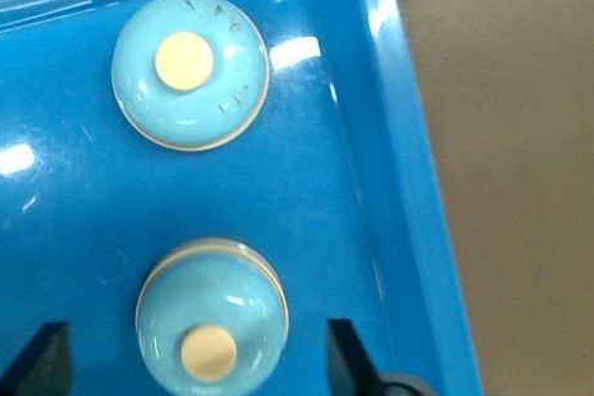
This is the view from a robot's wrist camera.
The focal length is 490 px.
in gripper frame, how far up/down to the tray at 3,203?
Up: 3.2 centimeters.
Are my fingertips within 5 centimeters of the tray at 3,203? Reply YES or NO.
NO.
